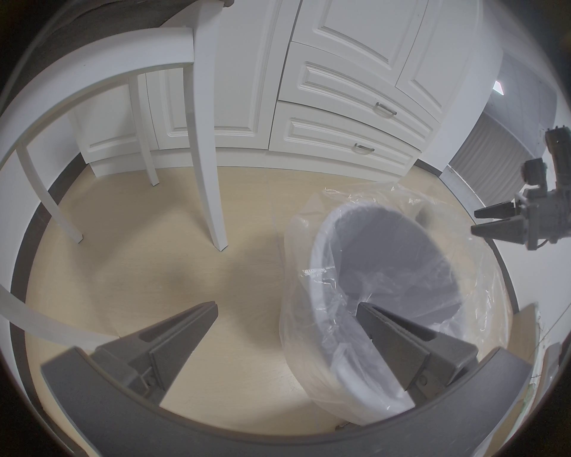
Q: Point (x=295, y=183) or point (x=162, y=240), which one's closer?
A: Point (x=162, y=240).
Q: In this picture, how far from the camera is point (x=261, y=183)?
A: Around 0.535 m.
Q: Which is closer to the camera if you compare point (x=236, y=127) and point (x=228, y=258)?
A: Point (x=228, y=258).
